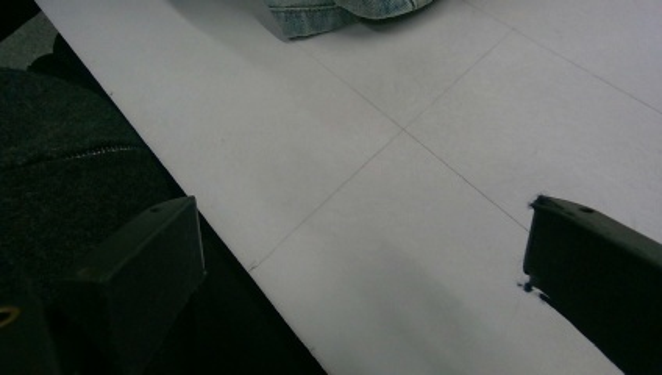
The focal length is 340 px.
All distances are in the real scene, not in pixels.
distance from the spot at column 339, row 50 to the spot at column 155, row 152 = 13 centimetres.
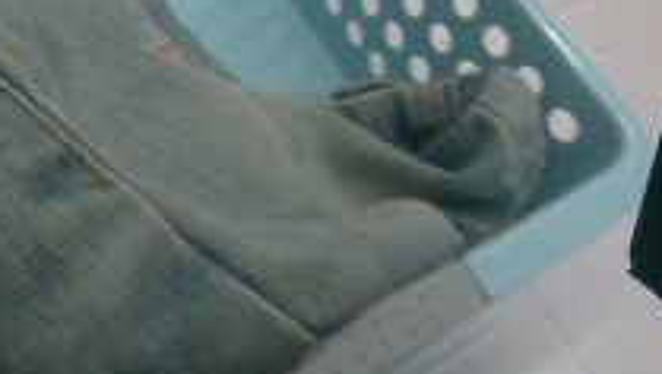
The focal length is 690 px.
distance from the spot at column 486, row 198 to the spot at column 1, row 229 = 12 centimetres.
